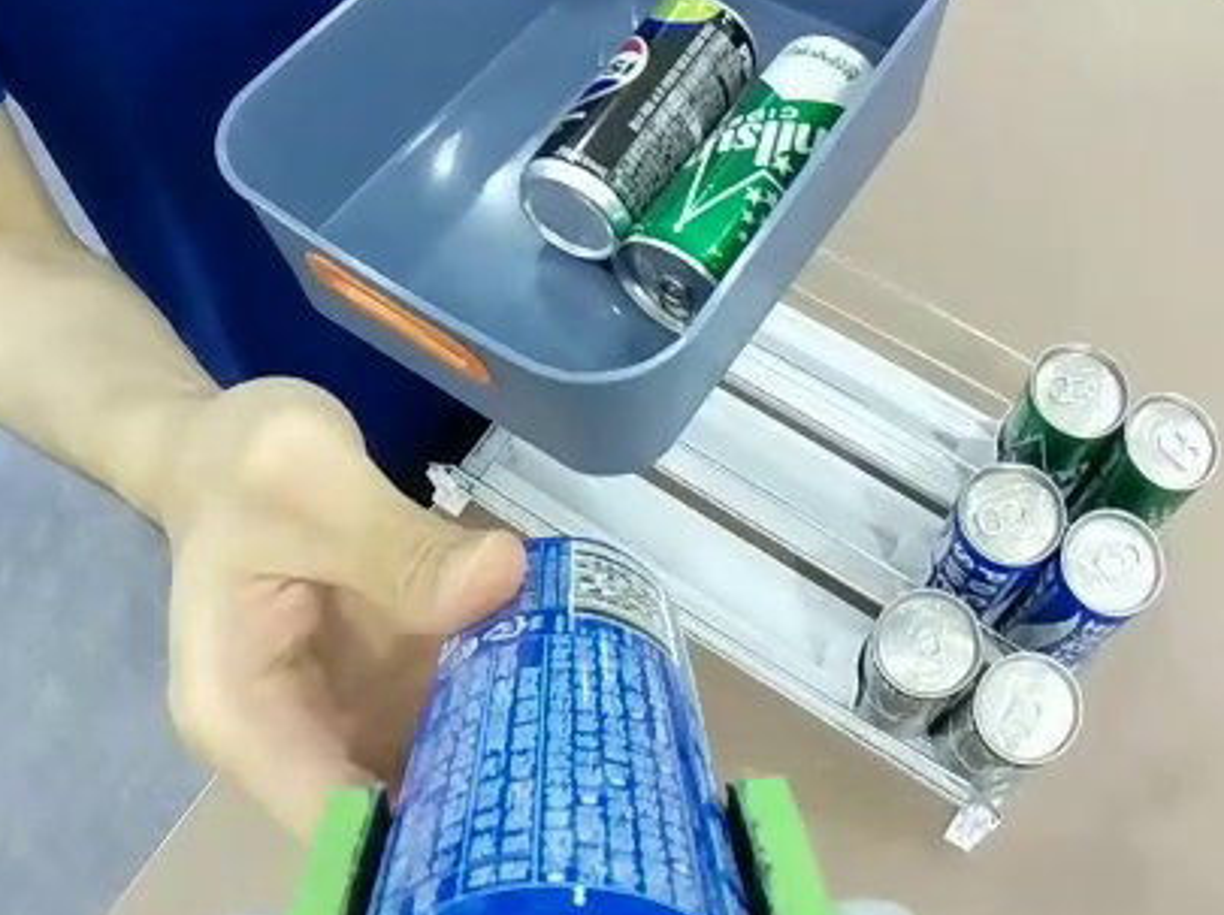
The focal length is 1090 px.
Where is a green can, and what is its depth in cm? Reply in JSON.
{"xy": [690, 240], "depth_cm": 37.1}
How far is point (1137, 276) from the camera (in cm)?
65.7
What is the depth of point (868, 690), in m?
0.515
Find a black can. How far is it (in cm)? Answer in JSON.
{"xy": [675, 73], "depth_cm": 40.1}
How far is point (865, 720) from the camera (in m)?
0.566
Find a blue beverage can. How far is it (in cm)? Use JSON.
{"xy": [1098, 581], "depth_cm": 45.4}
